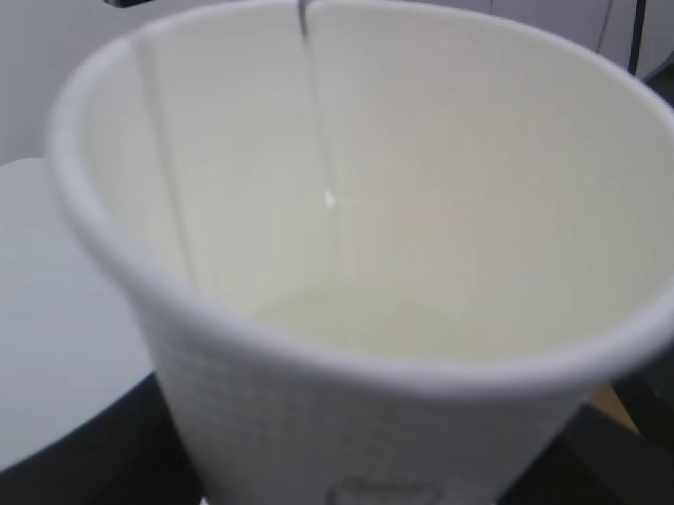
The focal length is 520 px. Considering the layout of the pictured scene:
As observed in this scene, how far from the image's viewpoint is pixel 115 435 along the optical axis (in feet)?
0.229

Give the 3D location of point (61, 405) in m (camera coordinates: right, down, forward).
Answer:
(-0.176, 0.109, 0.334)

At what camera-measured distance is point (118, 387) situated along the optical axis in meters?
0.343

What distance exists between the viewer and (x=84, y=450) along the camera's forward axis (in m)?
0.067

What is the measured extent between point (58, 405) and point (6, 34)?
0.365 m

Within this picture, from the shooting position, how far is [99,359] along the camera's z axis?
0.363 m

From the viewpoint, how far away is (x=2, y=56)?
1.642 feet

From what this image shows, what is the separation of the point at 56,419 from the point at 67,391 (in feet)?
0.067

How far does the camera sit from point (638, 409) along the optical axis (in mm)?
320

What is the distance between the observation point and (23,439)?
31.5 centimetres

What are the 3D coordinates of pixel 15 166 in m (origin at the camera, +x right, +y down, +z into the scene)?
(-0.350, -0.075, 0.570)

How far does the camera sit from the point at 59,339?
376mm

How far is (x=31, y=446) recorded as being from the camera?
31.1cm

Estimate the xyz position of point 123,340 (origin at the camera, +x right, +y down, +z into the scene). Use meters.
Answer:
(-0.154, 0.076, 0.376)
